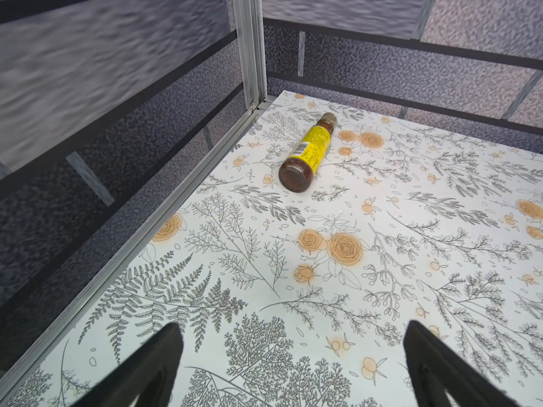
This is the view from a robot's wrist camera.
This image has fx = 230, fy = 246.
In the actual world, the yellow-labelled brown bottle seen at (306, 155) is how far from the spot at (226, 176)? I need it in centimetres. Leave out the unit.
11.7
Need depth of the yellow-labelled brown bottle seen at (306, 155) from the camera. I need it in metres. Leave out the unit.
0.284
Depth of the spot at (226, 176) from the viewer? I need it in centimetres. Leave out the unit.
32.6
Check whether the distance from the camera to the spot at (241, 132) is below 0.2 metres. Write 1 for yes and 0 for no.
0
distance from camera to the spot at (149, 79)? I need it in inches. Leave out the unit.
11.1
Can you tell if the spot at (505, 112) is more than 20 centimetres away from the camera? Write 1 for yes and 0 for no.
1
